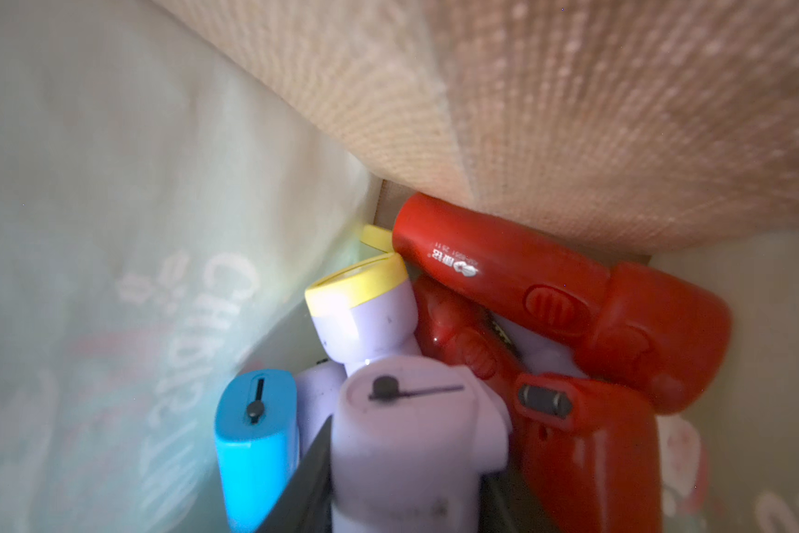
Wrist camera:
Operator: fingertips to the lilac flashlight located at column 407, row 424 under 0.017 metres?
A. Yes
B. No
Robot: B.
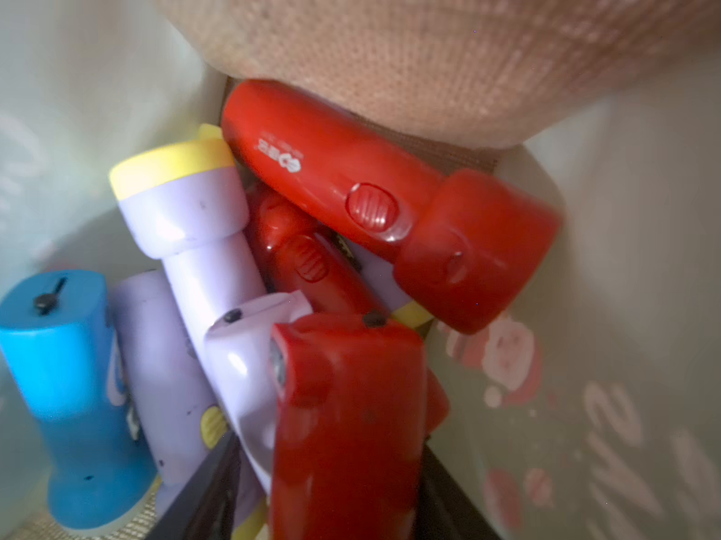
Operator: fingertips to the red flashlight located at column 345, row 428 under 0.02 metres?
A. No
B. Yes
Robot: A.
